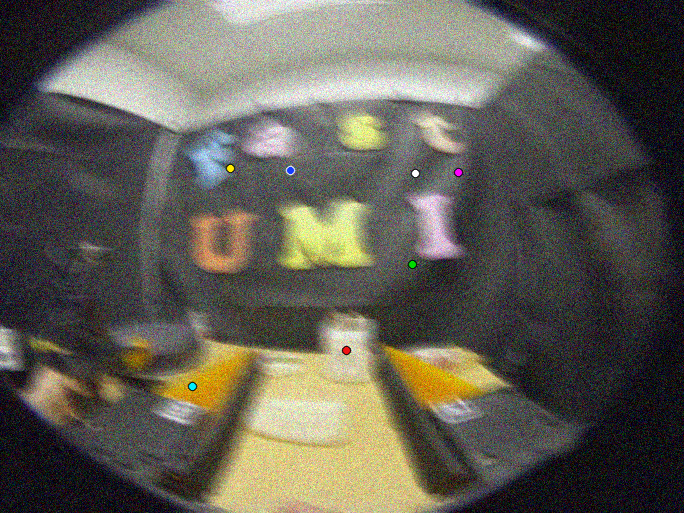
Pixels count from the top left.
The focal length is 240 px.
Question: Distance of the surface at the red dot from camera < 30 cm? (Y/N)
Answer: N

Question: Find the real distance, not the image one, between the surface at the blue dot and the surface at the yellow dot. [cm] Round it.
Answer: 32 cm

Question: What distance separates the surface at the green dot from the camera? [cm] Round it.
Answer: 90 cm

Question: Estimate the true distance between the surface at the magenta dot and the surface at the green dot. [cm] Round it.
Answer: 52 cm

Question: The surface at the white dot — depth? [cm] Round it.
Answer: 94 cm

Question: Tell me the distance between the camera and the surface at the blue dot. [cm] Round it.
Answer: 99 cm

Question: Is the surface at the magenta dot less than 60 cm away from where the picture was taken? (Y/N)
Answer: N

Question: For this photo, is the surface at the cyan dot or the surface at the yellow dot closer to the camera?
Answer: the surface at the cyan dot

